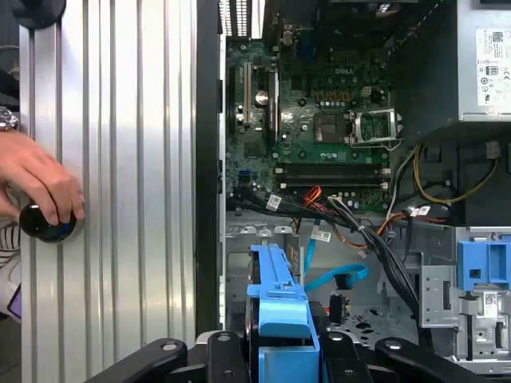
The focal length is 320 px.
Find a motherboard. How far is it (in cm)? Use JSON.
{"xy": [319, 120], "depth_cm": 45.1}
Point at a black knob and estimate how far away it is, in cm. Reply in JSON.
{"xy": [47, 226], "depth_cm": 41.1}
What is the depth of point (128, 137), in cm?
46.6
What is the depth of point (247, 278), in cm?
46.2
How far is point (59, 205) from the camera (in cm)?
40.7
